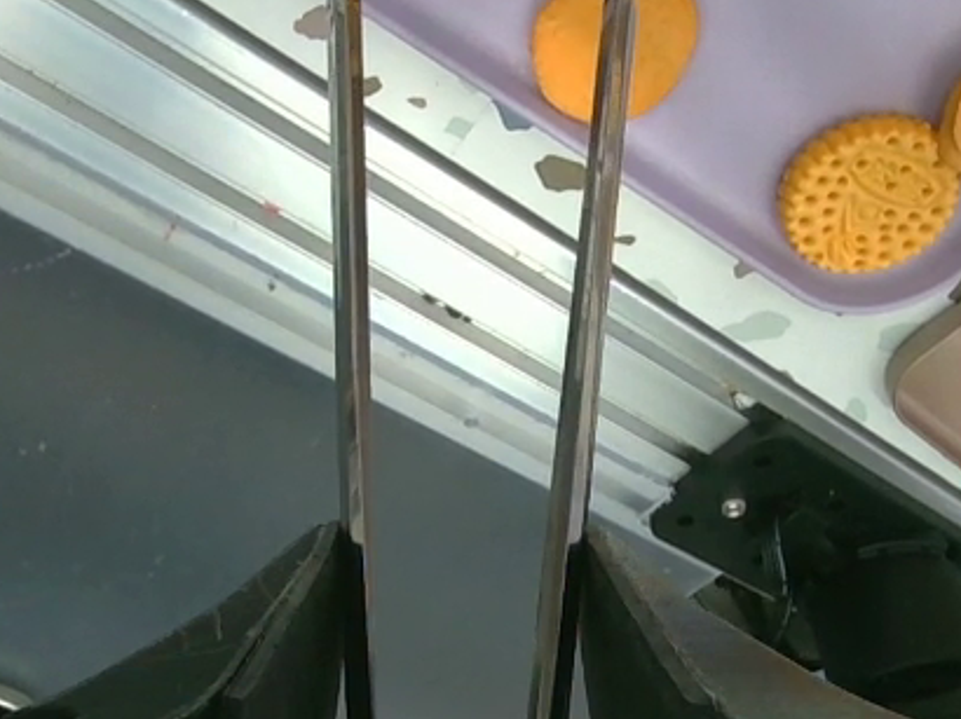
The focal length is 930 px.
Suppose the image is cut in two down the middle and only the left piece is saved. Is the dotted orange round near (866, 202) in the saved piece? no
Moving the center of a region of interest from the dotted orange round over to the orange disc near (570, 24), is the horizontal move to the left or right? left
